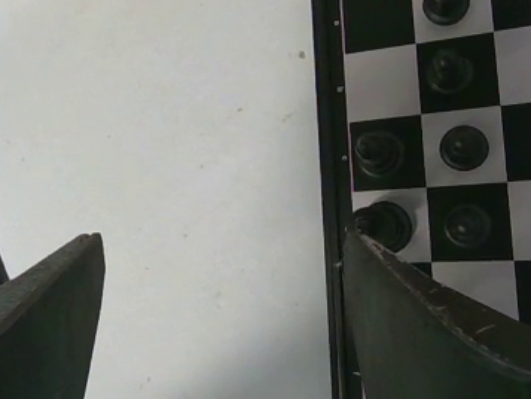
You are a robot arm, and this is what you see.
> Holding the gripper still, which way must the black chessmen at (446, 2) be shifted, left or right as the camera sees it, to end up at the gripper?
left
> If I widen the canvas only on the side opposite where the black chessmen lies relative to the gripper, do I extend the left or right edge?
left
